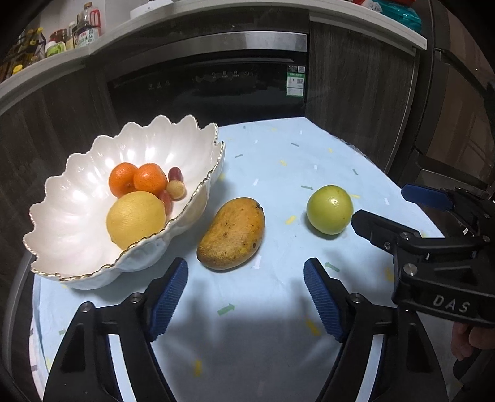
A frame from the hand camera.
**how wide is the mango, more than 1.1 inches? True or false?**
true

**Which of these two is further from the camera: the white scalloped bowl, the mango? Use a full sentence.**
Of the two, the white scalloped bowl and the mango, the farther is the white scalloped bowl.

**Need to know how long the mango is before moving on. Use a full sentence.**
A ruler laid along the mango would read about 2.8 inches.

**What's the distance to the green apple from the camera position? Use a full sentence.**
The green apple sits 6.3 inches from the camera.

